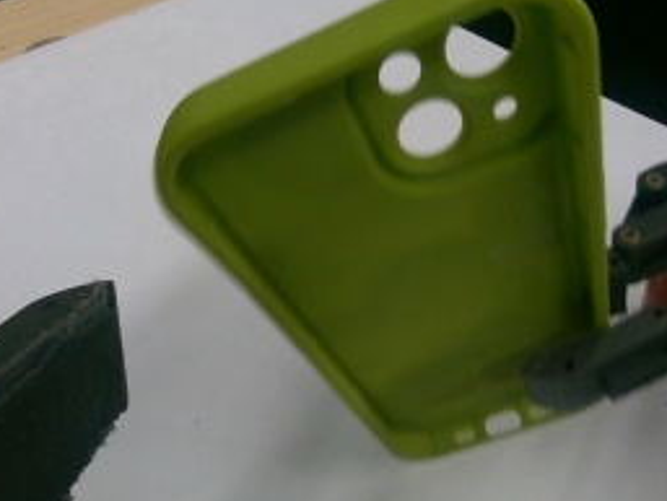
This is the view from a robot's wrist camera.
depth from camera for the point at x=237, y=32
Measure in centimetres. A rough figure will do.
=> 41 cm.
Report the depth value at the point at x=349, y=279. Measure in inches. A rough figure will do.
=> 5 in.
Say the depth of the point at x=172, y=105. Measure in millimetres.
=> 338 mm.
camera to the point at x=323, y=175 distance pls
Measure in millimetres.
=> 117 mm.
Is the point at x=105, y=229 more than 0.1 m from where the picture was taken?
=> Yes.
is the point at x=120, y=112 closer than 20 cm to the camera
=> No.
